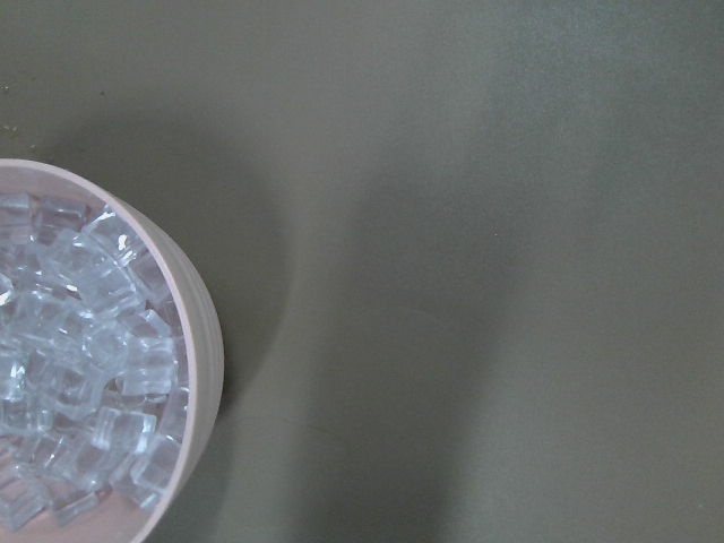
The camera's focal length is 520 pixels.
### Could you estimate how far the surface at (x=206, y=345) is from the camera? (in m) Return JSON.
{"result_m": 0.240}

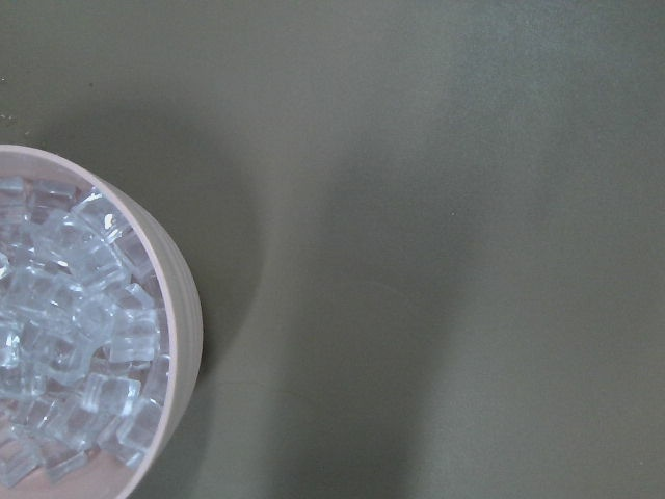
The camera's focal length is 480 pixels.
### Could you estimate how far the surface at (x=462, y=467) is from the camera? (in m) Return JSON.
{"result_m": 0.286}

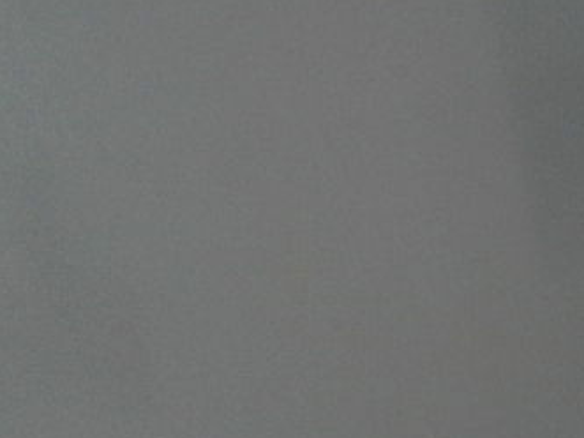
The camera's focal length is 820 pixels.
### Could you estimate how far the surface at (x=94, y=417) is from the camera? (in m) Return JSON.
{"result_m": 0.313}

